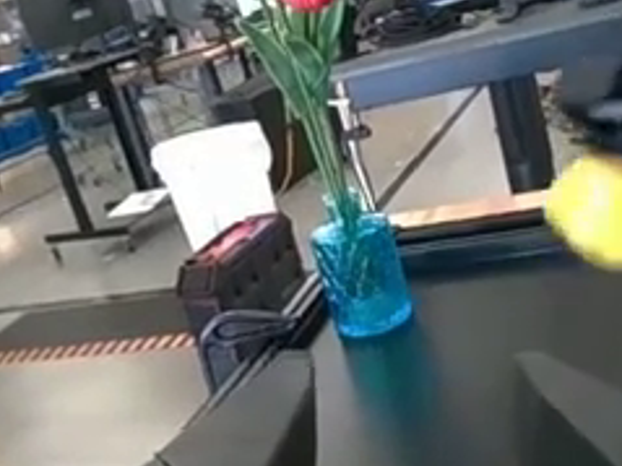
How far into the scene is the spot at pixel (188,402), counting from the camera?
100.0in.
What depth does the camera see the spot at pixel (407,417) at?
That's 20.7in.
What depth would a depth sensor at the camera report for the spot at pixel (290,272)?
It's roughly 110.4in from the lens.
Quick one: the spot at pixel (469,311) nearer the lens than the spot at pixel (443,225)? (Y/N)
Y
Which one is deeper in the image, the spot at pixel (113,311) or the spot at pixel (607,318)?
It would be the spot at pixel (113,311).
